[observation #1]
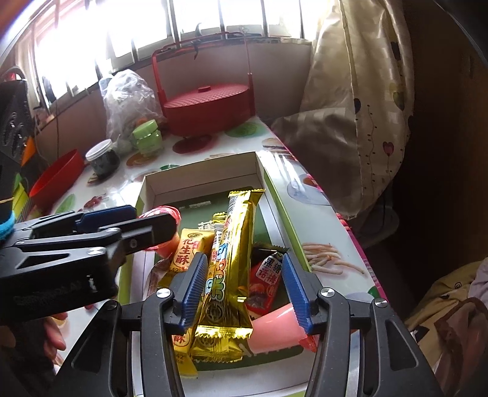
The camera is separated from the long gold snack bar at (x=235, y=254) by 12.0 cm.
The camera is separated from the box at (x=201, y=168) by 22.8 cm.
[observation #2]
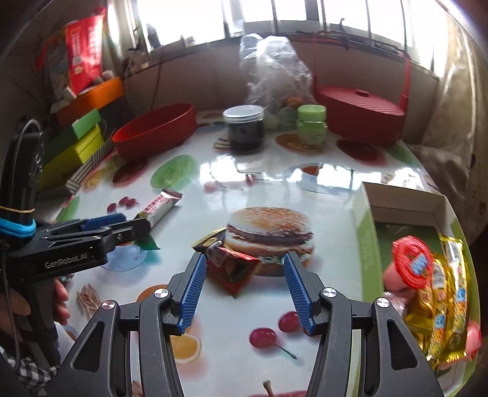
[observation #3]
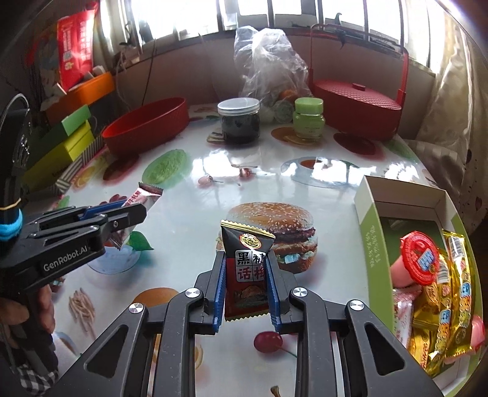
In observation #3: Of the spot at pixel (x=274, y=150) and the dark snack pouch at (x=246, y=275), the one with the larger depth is the spot at pixel (x=274, y=150).
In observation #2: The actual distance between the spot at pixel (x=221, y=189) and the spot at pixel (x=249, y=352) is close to 19.0 cm.
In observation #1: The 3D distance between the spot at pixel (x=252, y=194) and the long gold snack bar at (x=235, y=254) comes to 6.1 cm.
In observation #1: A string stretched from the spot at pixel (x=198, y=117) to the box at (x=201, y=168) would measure 18.2 cm.
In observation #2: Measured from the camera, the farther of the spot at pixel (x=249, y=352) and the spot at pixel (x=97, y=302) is the spot at pixel (x=97, y=302).
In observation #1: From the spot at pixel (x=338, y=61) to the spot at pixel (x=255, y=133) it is 42.3 cm.
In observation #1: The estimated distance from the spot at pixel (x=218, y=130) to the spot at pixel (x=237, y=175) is 18.4 cm.
